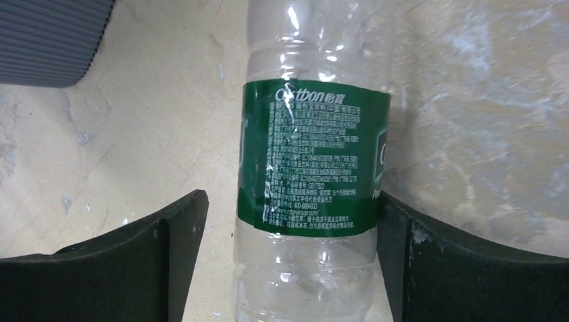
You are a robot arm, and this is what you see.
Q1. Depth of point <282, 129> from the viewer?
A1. Around 0.101 metres

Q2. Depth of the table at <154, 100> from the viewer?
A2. Around 0.214 metres

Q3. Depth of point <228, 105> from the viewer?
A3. Around 0.186 metres

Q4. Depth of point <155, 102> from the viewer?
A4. Around 0.213 metres

